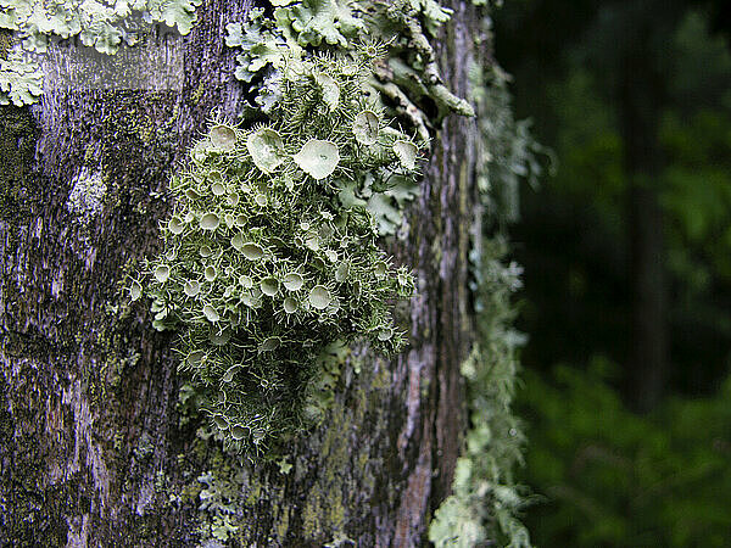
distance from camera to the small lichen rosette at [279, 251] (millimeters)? approx. 217 millimeters
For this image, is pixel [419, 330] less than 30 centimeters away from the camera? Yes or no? yes
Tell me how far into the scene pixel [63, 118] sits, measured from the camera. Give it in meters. approx. 0.224 meters
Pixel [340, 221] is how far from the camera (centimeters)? approx. 22.0 centimeters
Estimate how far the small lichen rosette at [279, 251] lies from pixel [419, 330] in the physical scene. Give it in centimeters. approx. 4.5 centimeters
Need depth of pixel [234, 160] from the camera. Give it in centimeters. approx. 21.6 centimeters
